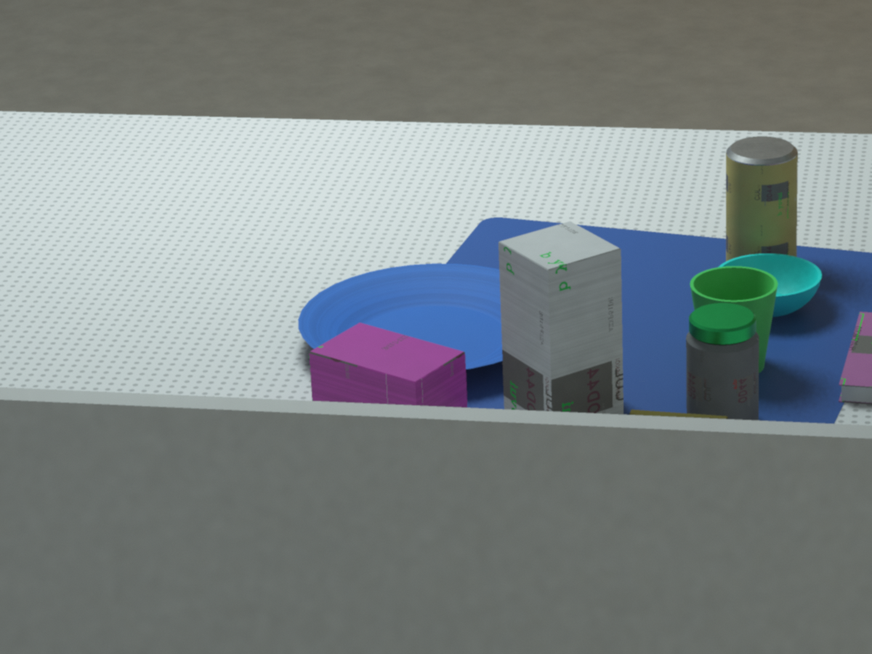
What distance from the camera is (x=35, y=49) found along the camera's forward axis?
5.812 meters

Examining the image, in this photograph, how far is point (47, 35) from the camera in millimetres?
5890

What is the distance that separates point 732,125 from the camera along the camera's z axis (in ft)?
17.320

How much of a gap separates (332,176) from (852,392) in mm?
732

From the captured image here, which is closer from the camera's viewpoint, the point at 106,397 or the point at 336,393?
the point at 106,397

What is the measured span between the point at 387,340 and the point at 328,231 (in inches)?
16.72

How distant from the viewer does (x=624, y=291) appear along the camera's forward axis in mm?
2740

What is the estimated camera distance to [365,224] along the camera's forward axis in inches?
114.69

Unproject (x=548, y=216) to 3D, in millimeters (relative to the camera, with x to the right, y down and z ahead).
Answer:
(112, -109, 2912)

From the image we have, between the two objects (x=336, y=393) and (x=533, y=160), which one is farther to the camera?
(x=533, y=160)

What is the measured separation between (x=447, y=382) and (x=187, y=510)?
38.6 centimetres

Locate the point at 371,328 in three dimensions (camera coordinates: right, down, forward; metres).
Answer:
(-0.055, 0.001, 2.520)

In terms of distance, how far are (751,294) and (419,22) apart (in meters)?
3.349

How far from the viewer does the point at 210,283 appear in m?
2.799

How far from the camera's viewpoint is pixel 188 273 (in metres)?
2.821

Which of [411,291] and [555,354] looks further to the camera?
[411,291]

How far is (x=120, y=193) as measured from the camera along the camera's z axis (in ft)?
9.892
